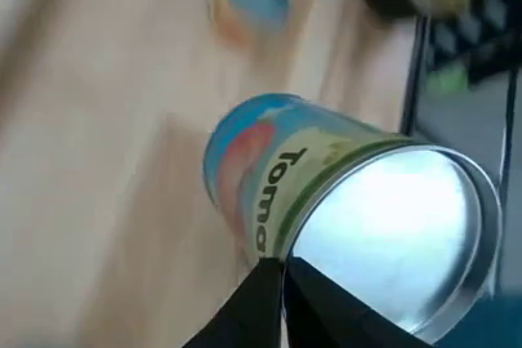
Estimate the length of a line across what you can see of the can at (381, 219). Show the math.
Physical size ≈ 10.5 cm
Edges: (209, 141), (490, 269)
Size in the image = sqrt((490 - 209)^2 + (269 - 141)^2) = 309 px
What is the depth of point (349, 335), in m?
0.065
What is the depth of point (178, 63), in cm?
33.1
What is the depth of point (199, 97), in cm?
33.5
